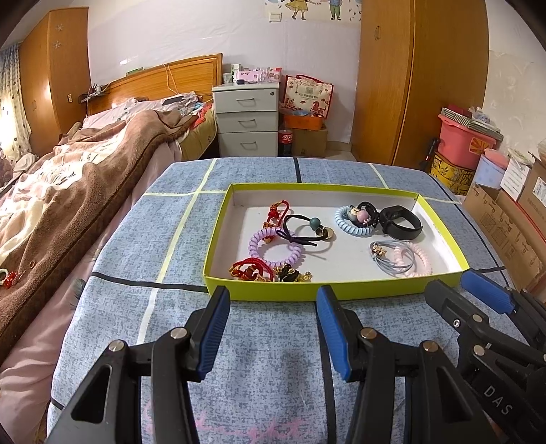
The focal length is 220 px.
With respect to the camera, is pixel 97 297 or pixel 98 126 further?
pixel 98 126

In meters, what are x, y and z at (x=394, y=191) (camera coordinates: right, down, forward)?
(0.173, -0.046, 0.278)

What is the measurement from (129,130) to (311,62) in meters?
1.361

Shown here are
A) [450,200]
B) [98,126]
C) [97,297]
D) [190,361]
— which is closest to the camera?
[190,361]

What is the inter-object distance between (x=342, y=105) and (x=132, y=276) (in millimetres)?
1819

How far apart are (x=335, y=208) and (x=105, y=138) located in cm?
136.1

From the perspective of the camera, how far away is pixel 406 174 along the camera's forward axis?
0.389m

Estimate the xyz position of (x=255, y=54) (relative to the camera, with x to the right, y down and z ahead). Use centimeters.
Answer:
(-13.2, -128.6, 131.9)

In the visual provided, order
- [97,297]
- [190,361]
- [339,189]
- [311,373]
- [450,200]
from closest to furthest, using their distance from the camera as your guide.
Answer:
[190,361] < [311,373] < [97,297] < [339,189] < [450,200]

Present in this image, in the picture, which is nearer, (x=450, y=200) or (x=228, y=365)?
(x=228, y=365)

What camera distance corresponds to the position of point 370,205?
0.258m

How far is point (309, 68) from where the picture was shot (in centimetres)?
137.2

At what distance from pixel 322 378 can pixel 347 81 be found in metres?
1.855

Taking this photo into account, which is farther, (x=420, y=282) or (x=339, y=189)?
(x=339, y=189)

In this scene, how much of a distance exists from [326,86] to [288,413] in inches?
66.65

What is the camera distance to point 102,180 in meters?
0.488

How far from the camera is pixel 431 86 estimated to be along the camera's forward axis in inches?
27.25

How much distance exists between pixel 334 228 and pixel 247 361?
17.9 cm

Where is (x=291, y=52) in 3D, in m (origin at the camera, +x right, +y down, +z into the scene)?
(0.136, -1.290, 1.301)

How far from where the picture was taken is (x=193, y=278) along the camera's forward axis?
0.657ft

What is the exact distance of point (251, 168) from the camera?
0.380 m

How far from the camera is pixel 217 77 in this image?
52.69 inches

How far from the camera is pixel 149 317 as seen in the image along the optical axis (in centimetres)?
16.3
